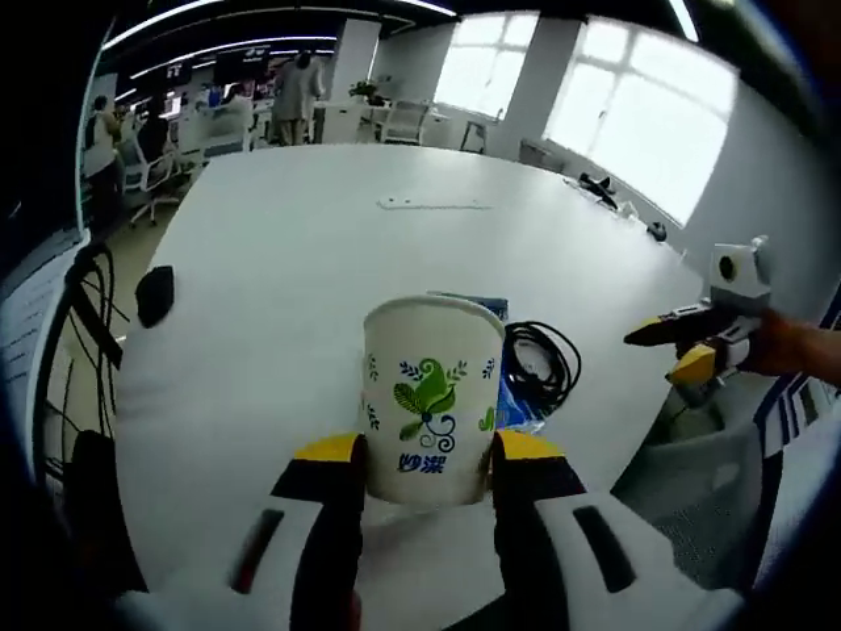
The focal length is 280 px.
Say the depth of the white paper cup located at column 434, row 347. Use a full sentence. Answer: From the viewpoint of this photo, the white paper cup located at column 434, row 347 is 9.9 cm away.
Would the white paper cup located at column 434, row 347 go between two walls 10 cm apart? Answer: Yes
